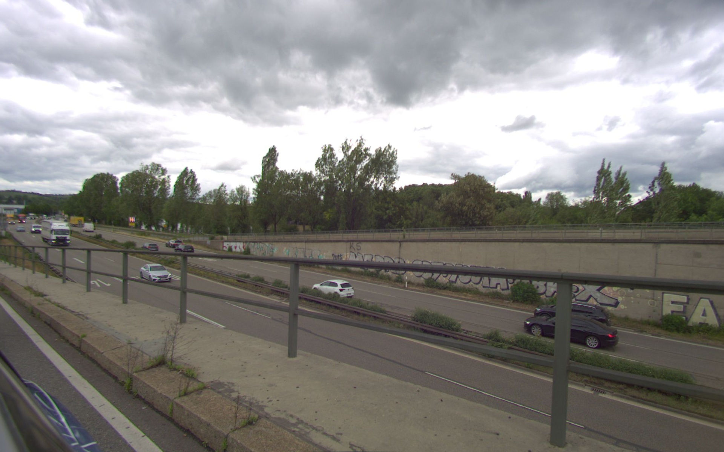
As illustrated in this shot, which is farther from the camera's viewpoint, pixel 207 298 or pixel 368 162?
pixel 368 162

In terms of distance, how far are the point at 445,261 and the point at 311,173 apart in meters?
40.2

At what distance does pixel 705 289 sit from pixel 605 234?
973 centimetres

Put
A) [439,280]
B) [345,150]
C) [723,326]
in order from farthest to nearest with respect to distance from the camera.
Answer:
[345,150] → [439,280] → [723,326]

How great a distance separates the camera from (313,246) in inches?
1998

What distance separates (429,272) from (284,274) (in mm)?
17432

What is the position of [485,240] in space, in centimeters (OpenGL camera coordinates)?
(1182, -142, -3440)

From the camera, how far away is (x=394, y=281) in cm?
4058

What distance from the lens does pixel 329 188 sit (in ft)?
208

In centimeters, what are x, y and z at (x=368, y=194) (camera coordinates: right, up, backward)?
(213, 499, -6369)

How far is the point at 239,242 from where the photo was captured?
64.0 m

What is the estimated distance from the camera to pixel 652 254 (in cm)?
2652

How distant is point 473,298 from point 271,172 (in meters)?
49.7

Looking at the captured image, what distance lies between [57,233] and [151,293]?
5307cm

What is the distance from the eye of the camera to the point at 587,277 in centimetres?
2914

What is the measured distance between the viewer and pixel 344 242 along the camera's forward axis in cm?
4641

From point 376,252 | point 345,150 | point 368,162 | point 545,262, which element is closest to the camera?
point 545,262

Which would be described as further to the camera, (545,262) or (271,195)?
(271,195)

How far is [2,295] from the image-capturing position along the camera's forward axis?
9.78 meters

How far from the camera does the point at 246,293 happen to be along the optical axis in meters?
32.4

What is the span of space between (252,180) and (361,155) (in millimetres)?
23590

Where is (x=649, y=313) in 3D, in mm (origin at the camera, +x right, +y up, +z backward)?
(20722, -6116, -26599)

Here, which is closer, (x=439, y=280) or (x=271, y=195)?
(x=439, y=280)
